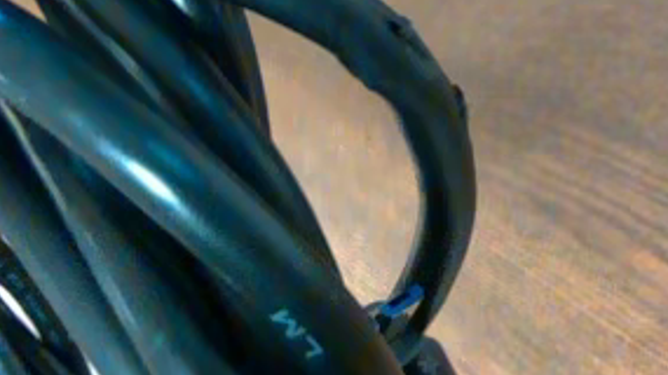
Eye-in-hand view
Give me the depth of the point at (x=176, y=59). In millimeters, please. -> Estimated at 80 millimeters.
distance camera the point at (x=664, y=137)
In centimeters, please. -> Around 29 centimeters.
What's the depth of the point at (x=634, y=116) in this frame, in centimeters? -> Around 30 centimeters.
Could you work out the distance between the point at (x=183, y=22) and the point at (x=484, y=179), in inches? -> I'd say 10 inches.
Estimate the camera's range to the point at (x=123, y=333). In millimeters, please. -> It's about 84 millimeters away.
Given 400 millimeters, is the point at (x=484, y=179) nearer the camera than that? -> yes
